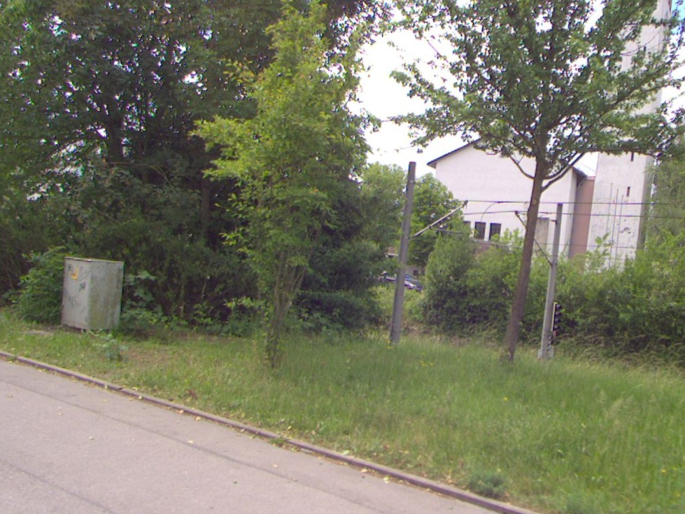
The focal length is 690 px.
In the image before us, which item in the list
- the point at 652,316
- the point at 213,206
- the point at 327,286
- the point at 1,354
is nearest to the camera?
the point at 1,354

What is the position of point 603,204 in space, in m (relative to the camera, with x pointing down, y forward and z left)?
(-4.85, 63.35, -24.88)

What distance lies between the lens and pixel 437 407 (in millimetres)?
6476

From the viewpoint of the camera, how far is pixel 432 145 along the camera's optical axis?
33.5 ft

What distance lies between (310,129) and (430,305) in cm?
3169

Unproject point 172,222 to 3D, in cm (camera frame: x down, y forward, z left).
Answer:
(-60, 1346, 307)

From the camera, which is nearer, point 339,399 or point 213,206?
point 339,399

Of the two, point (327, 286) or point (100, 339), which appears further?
point (327, 286)

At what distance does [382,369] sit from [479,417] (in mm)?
2293

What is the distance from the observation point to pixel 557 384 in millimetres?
8082

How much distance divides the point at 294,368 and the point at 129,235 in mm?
5646

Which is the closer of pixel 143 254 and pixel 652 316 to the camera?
pixel 143 254

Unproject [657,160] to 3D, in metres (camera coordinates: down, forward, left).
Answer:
(-1.24, 8.64, -4.13)

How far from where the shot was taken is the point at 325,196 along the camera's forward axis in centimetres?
736

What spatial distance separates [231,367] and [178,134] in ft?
31.9

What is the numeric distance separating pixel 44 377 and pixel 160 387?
4.29 feet

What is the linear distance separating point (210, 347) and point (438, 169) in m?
61.8

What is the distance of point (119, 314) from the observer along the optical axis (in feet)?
36.9

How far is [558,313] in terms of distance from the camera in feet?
88.9

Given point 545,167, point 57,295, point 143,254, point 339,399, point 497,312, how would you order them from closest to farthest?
point 339,399, point 545,167, point 57,295, point 143,254, point 497,312

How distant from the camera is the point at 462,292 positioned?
119 feet

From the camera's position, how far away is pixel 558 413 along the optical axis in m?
6.79

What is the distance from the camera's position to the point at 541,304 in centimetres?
3248
